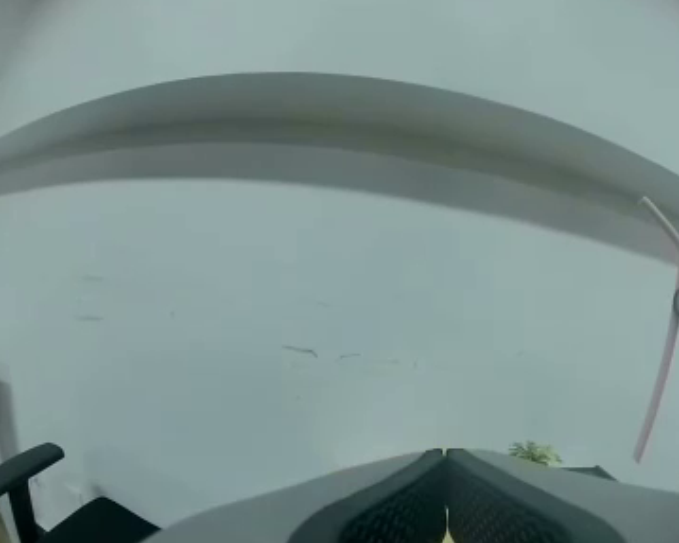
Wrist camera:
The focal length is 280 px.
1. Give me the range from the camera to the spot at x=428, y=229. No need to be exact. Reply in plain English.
From the lens, the spot at x=428, y=229 is about 0.58 m away.
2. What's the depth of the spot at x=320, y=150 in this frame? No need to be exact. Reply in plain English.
The picture puts the spot at x=320, y=150 at a depth of 0.65 m.
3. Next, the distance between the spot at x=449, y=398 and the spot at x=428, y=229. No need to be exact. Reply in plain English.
The estimated distance from the spot at x=428, y=229 to the spot at x=449, y=398 is 0.36 m.
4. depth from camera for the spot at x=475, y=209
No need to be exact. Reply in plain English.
From where the picture was taken, the spot at x=475, y=209 is about 0.57 m away.
